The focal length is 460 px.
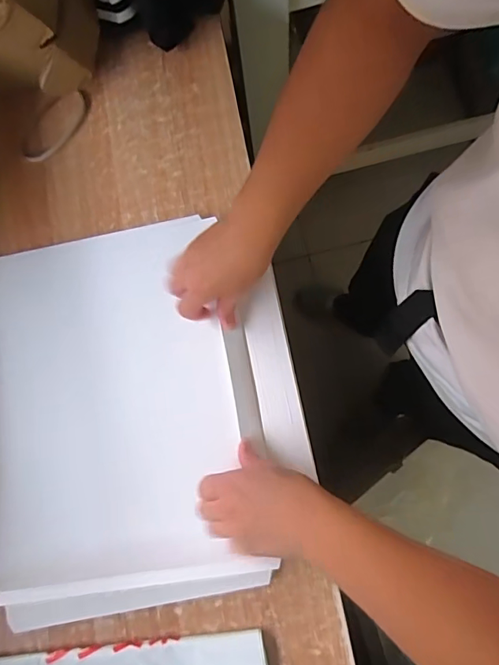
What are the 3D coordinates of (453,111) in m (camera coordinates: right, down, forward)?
(0.515, -0.563, 1.129)

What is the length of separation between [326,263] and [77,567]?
3.531ft

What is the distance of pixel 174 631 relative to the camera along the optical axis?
46.1 centimetres

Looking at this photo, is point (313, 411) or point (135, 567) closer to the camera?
point (135, 567)

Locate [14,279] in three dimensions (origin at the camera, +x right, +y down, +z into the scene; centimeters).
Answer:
(-26.7, -6.2, 51.7)

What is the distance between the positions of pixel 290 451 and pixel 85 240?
327mm

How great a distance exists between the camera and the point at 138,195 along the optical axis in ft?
1.750

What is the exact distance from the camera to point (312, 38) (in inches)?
12.17

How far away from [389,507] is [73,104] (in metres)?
0.740

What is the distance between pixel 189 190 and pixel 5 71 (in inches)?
9.59

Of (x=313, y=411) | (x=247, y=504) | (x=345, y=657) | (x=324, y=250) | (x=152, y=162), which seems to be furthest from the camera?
(x=324, y=250)

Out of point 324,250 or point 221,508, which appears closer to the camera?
point 221,508

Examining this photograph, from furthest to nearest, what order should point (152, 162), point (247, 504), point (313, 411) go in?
1. point (313, 411)
2. point (152, 162)
3. point (247, 504)

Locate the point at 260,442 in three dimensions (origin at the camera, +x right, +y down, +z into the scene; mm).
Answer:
(11, 109, 463)

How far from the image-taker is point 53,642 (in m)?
0.469

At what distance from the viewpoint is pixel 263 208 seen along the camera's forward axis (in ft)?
1.281

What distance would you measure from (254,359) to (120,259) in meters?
0.191

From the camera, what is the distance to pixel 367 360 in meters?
1.236

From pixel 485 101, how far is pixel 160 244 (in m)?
1.032

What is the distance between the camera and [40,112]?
546 mm

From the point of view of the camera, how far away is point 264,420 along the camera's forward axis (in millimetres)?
470

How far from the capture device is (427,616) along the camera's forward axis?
0.278 meters
